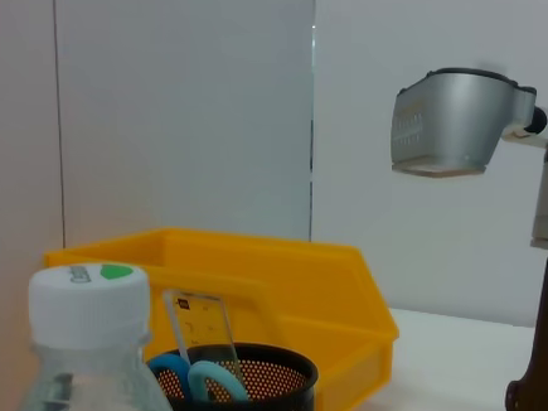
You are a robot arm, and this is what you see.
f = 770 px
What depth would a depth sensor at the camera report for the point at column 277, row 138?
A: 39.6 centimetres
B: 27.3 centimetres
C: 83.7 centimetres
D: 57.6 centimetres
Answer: C: 83.7 centimetres
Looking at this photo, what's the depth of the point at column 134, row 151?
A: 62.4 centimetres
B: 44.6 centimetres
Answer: A: 62.4 centimetres
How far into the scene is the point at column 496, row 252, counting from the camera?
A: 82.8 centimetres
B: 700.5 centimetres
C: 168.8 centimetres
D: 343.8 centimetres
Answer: A: 82.8 centimetres
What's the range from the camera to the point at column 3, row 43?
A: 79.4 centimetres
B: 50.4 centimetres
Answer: B: 50.4 centimetres
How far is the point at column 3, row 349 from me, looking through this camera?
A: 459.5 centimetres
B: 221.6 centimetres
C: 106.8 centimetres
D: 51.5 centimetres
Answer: D: 51.5 centimetres
